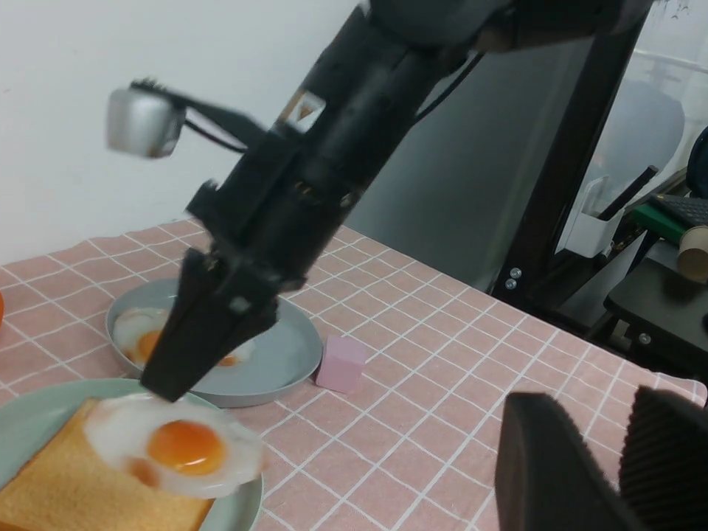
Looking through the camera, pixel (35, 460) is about 15.4 in away.
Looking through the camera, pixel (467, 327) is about 31.3 in away.
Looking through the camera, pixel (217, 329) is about 12.9 in away.
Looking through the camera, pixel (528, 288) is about 40.9 in away.
